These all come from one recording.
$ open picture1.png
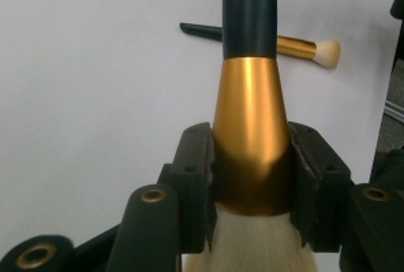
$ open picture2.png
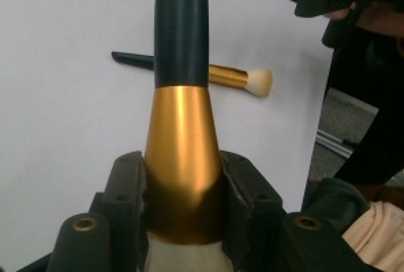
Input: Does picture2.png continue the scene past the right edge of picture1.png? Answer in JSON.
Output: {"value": "yes"}
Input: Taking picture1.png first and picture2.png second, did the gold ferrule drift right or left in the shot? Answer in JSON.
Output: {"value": "left"}
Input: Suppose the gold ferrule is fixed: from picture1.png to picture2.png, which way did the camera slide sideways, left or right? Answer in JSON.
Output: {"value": "right"}
